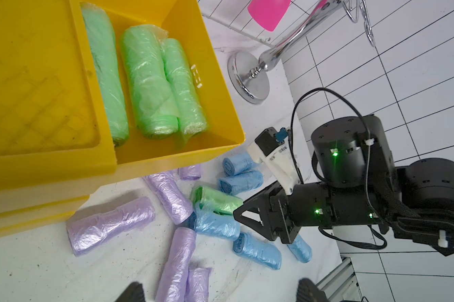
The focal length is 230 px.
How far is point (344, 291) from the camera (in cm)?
65.5
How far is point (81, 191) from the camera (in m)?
0.162
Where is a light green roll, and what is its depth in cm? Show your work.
Location: (193, 124)
Opposite edges: (166, 39), (195, 133)
Apparent size = sqrt((195 - 166)^2 + (133 - 39)^2) = 98 px
Actual size ≈ 10.4 cm
Distance from the camera = focal length * actual size / apparent size = 230 * 10.4 / 98 = 24.4 cm
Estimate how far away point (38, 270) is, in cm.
26.8
